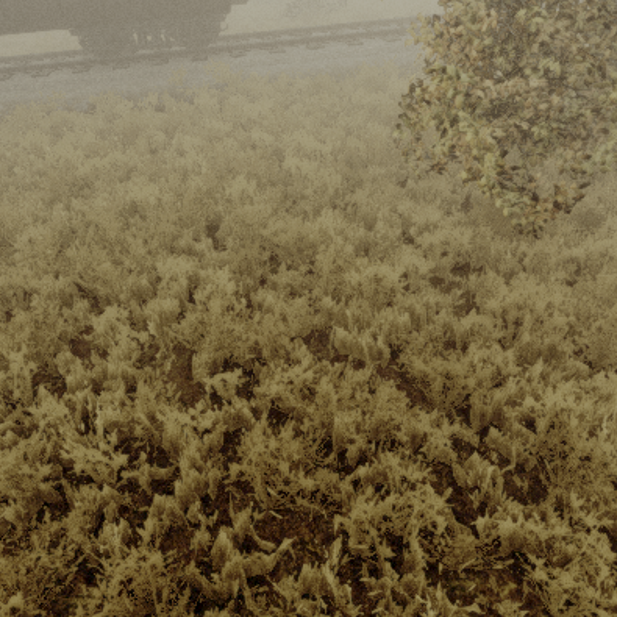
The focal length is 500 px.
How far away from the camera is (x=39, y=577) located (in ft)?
10.5

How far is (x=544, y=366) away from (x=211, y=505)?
3.12 m

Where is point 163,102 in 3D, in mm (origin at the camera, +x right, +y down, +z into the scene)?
(-3364, -4767, 10865)

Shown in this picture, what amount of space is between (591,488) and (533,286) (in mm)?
1846

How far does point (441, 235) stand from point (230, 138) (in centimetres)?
488

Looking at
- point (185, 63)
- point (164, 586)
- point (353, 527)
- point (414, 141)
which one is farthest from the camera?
point (185, 63)

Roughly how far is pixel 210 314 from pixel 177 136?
5.62 metres

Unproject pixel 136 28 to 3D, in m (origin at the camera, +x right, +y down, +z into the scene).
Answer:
(-4.34, -7.07, 11.66)

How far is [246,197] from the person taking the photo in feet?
23.0

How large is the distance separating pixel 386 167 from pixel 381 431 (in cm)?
510

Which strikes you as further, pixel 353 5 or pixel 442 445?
pixel 353 5

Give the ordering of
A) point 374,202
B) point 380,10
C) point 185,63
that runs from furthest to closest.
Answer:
point 380,10
point 185,63
point 374,202

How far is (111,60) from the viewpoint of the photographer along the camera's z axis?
12.3 m

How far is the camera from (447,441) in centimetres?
393

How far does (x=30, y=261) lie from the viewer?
5.95 meters

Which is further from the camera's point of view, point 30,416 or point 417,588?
point 30,416

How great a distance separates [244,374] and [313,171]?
11.4 feet

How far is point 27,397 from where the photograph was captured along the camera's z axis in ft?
14.4

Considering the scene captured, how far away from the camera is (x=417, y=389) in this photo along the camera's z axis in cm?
478

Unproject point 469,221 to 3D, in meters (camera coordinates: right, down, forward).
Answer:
(2.08, -1.18, 6.84)

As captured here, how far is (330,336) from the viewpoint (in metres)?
5.10

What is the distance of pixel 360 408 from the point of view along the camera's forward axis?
13.8 feet

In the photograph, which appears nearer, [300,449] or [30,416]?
[300,449]
